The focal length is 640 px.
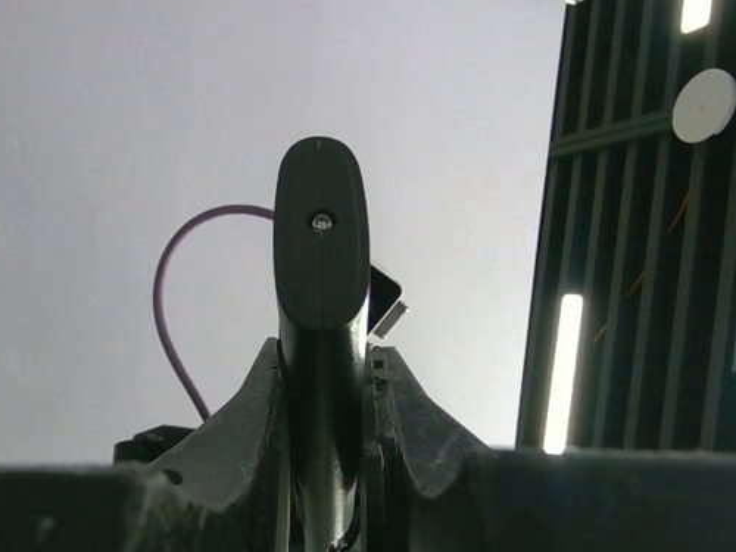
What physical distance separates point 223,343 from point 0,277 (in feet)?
0.938

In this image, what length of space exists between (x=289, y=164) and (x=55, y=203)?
77.8 cm

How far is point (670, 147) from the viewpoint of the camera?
2162 mm

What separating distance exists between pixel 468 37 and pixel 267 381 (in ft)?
3.298

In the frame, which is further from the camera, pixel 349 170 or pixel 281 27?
pixel 281 27

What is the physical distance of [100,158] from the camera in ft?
2.614

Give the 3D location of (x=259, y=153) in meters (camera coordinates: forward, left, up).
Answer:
(0.881, 0.152, 0.170)

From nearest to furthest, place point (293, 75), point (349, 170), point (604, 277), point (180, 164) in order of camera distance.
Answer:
1. point (349, 170)
2. point (180, 164)
3. point (293, 75)
4. point (604, 277)

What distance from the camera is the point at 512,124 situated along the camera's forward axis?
1.051m

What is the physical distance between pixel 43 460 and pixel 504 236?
745 millimetres

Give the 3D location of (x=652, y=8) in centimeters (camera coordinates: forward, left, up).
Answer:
(231.2, -102.9, 97.0)

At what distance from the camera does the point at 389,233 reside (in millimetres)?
965

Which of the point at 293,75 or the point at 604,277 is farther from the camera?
the point at 604,277

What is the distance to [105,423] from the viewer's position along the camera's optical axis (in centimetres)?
80.4

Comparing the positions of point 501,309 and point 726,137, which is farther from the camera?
point 726,137

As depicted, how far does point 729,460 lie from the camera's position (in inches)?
1.37

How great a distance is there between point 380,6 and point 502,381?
62.2cm

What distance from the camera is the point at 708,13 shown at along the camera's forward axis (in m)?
2.087

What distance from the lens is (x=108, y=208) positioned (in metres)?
0.801

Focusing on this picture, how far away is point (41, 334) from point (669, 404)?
1840mm

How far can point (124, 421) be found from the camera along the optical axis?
2.670ft

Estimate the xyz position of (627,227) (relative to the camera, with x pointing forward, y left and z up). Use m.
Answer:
(2.281, -0.920, 0.173)

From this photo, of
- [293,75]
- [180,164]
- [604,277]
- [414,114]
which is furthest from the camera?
[604,277]
